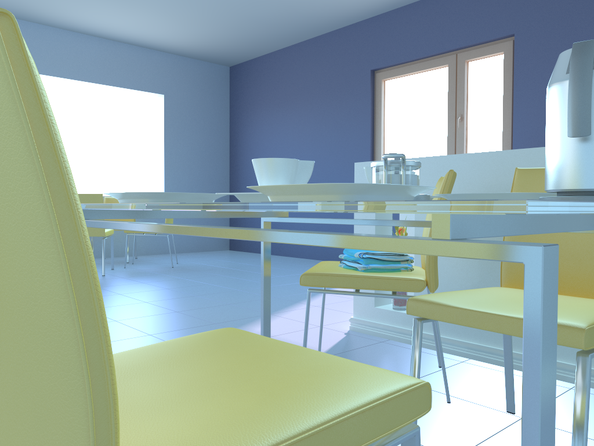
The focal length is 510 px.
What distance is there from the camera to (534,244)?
0.42 m

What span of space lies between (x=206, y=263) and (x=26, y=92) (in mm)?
5118

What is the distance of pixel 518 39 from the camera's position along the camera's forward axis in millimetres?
4064

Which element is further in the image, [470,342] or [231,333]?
[470,342]

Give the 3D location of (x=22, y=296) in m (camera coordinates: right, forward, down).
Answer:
(-0.20, 0.37, 0.05)

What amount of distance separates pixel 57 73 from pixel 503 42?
4462mm

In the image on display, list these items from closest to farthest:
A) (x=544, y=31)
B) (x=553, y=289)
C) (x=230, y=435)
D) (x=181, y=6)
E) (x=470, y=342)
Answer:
1. (x=553, y=289)
2. (x=230, y=435)
3. (x=470, y=342)
4. (x=544, y=31)
5. (x=181, y=6)

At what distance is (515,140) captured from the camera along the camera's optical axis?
4.09 meters

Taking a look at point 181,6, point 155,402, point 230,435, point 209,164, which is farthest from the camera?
point 209,164

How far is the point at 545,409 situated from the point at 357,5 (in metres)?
4.97

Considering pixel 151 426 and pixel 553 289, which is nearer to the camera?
pixel 553 289

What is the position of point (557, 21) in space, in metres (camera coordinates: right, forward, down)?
(1.95, 3.84, -1.50)

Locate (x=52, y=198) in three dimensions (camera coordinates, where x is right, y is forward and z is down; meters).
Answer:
(-0.16, 0.33, -0.02)

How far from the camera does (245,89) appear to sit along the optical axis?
22.2ft

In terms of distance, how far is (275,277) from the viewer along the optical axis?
14.1 feet

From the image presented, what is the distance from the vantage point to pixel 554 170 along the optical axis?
2.44ft

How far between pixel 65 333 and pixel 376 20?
5.29 m

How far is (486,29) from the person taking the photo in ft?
14.0

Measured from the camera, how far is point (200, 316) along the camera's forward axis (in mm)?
2755

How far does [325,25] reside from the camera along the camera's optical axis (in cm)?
541

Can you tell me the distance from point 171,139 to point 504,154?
518cm

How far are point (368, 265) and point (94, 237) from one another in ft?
16.0
